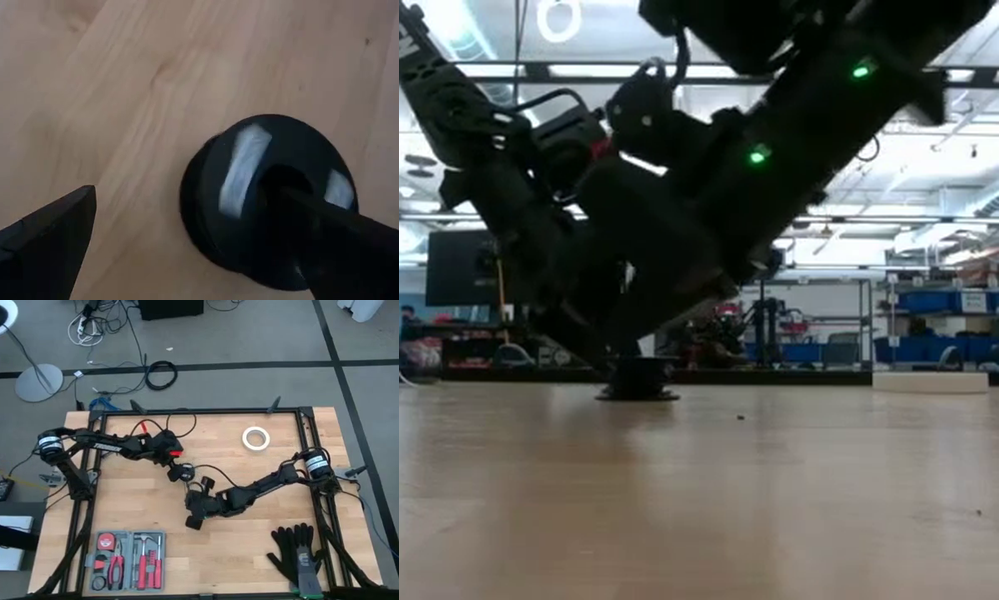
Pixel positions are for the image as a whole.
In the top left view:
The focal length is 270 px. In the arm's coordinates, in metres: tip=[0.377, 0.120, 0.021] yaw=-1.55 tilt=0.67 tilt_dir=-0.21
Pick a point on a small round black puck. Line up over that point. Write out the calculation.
Small round black puck: pixel (258, 199)
Where the gripper would land: (185, 198)
Offset right in the picture ≈ 0.024 m
Offset up in the picture ≈ -0.001 m
Picture right, in the arm's axes = (cos(yaw), sin(yaw)) = (cos(-1.55), sin(-1.55)) = (0.021, -1.000)
Picture up, in the arm's axes = (-sin(yaw), cos(yaw)) = (1.000, 0.021)
Move = offset right × picture right + offset up × picture up = 0.024 × (0.021, -1.000) + (-0.001) × (1.000, 0.021) = (0.000, -0.024) m
Goal = tip + move = (0.377, 0.120) + (0.000, -0.024) = (0.377, 0.096) m
Distance to move = √(0.000² + (-0.024)²) = 0.024 m
Lined up already (within 0.02 m)? 0.024 ≥ 0.02, so no
